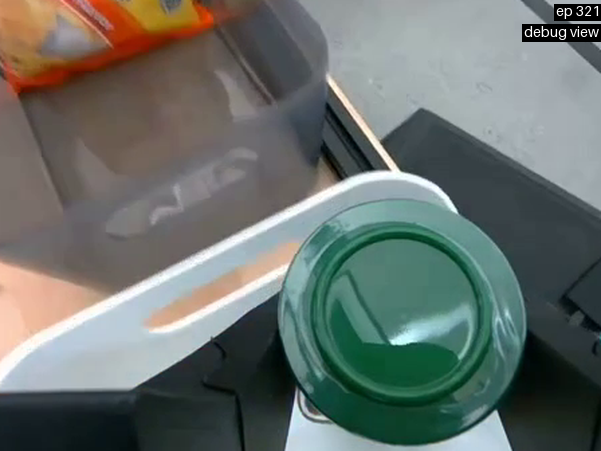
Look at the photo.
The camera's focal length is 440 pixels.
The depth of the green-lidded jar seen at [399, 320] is 2.9 inches.
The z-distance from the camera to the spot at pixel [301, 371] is 2.9 inches.
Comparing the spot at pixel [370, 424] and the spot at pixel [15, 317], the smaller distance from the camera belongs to the spot at pixel [370, 424].
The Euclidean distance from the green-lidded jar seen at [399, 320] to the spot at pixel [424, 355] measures 0.3 inches.
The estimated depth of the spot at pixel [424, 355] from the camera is 2.8 inches.
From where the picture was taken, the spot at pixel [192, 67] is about 10.4 inches away.
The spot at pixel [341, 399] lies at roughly 2.9 inches from the camera.
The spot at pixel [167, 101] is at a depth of 10.1 inches.
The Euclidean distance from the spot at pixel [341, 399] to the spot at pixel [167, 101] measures 8.9 inches.
